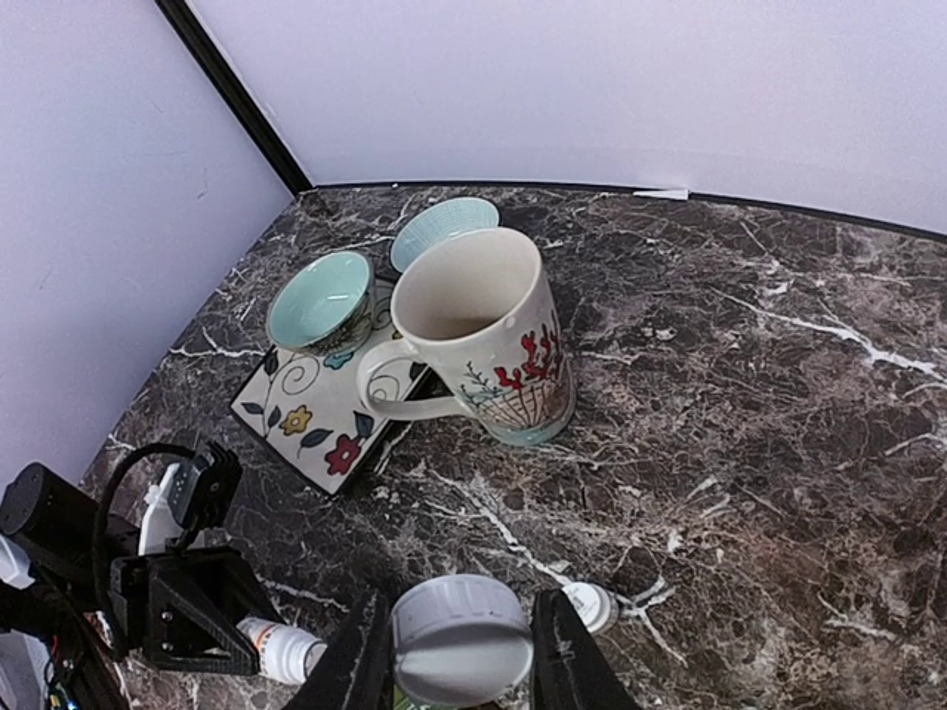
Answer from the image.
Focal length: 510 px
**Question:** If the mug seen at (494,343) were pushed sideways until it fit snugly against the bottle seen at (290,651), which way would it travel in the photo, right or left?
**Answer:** left

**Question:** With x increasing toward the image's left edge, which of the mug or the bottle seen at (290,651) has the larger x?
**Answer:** the bottle

